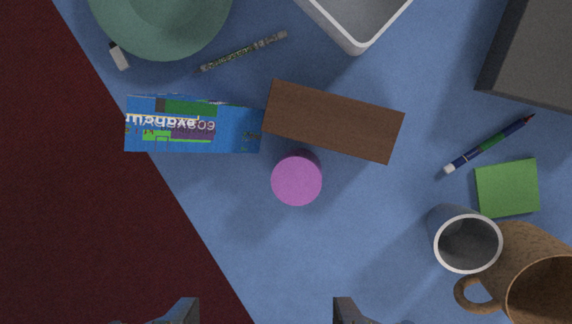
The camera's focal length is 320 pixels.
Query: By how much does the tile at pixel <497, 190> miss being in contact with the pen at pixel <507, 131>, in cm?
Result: Approximately 1.1 centimetres.
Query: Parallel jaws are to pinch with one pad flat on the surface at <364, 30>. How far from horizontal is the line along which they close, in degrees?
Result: Approximately 90°.
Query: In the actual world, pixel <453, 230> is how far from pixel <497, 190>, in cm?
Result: Approximately 6.2 centimetres.
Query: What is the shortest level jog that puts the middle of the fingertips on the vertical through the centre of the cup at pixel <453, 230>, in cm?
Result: Approximately 16.7 centimetres.
